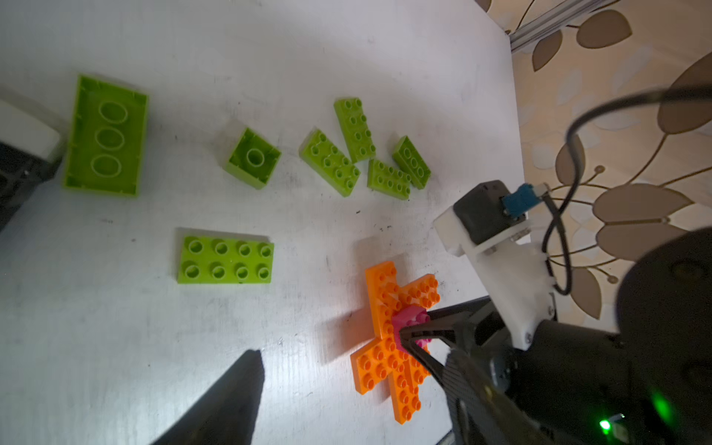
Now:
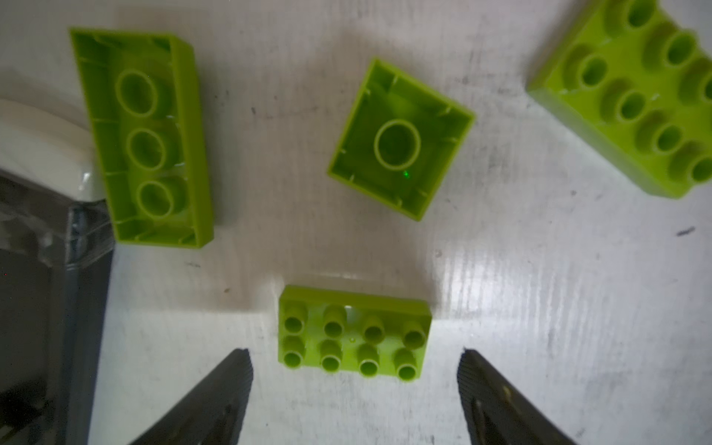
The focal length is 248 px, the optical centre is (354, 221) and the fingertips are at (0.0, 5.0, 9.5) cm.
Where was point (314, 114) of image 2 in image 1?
[211, 145]
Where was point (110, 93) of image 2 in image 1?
[90, 107]
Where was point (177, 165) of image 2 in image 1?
[131, 150]
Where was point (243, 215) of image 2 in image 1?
[157, 189]
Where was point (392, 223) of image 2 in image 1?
[252, 199]
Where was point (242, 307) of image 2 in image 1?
[150, 244]
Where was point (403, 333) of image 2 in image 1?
[261, 250]
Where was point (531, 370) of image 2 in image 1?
[323, 279]
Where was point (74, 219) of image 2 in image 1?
[29, 167]
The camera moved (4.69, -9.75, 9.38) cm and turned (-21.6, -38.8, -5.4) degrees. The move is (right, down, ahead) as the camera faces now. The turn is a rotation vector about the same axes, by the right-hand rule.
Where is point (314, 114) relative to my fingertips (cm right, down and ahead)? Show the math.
In image 1: (211, 145)
Lens distortion: small
Without the rotation = (211, 145) rotated by (21.6, 38.8, 5.4) degrees = (398, 34)
Shift in x = 398 − 314 = 84 px
Pixels from centre = 398 − 354 = 44 px
Depth = (focal length × move right − pixels from centre × move ahead) ÷ shift = (248 × 4.69 − 44 × 9.38) ÷ 84 = (1163.12 − 412.72) ÷ 84 = 750.4 ÷ 84 = 8.9 cm
Right of the camera ≈ -1.4 cm
Down from the camera ≈ -3.6 cm
From the fingertips = (right, down, depth) − fingertips = (-1.4, -3.6, 8.9) − (0.0, 5.0, 9.5) = (-1.4, -8.6, -0.6) cm
Between the fingers? no
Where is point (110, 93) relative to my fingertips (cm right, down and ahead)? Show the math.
In image 1: (90, 107)
Lens distortion: small
Without the rotation = (90, 107) rotated by (21.6, 38.8, 5.4) degrees = (308, 19)
Shift in x = 308 − 110 = 198 px
Pixels from centre = 308 − 354 = -46 px
Depth = (focal length × move right − pixels from centre × move ahead) ÷ shift = (248 × 4.69 − (-46) × 9.38) ÷ 198 = (1163.12 − (-431.48)) ÷ 198 = 1594.6 ÷ 198 = 8.1 cm
Right of the camera ≈ -8.0 cm
Down from the camera ≈ -3.9 cm
From the fingertips = (right, down, depth) − fingertips = (-8.0, -3.9, 8.1) − (0.0, 5.0, 9.5) = (-8.0, -8.9, -1.4) cm
Between the fingers? no
